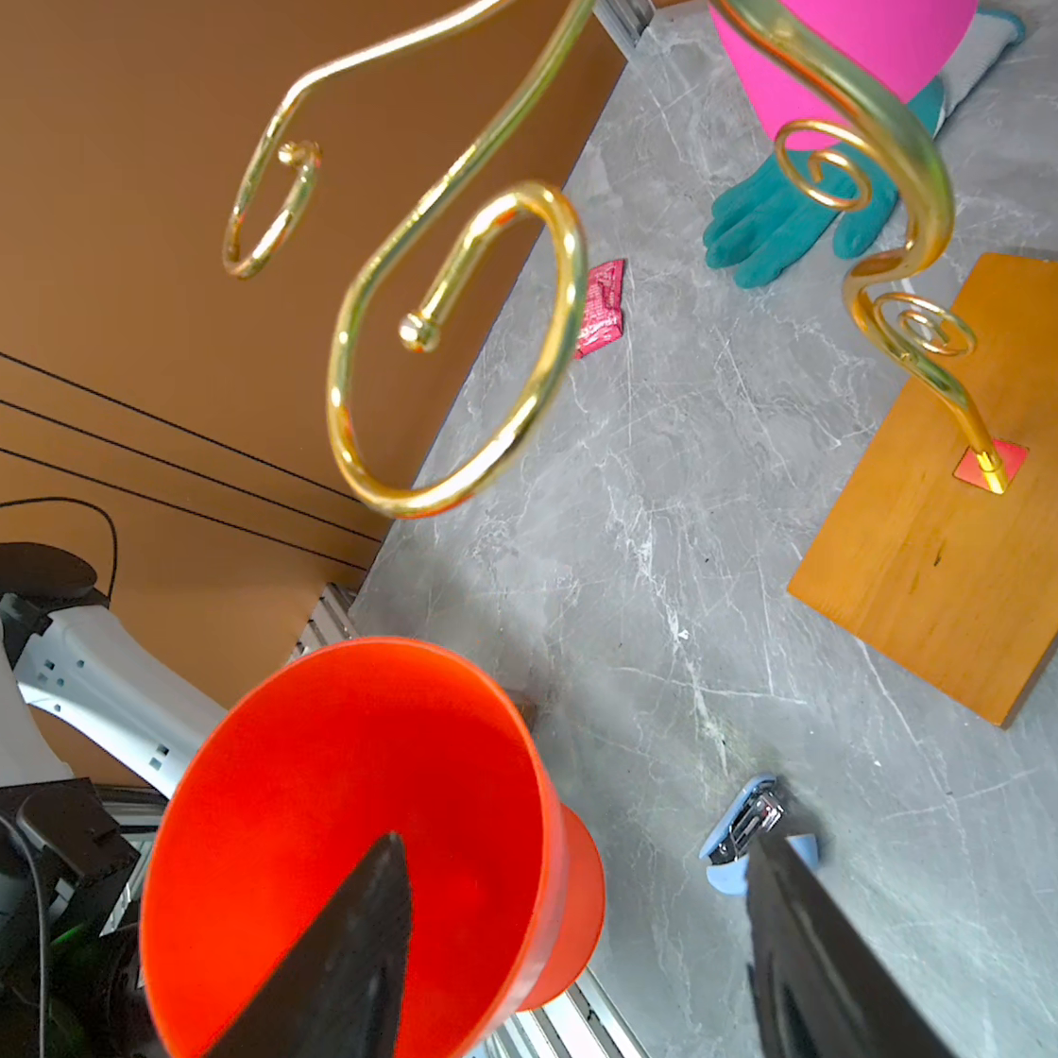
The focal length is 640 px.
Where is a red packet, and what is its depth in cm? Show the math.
Location: (607, 289)
Endpoints: (598, 347), (613, 261)
Size in pixels = sqrt((613 - 598)^2 + (347 - 261)^2) = 87 px
Actual size ≈ 8.1 cm
Distance = focal length * actual size / size in pixels = 640 * 8.1 / 87 = 59.6 cm
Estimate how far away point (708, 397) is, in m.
0.482
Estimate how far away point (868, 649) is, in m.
0.351
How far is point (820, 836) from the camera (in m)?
0.336
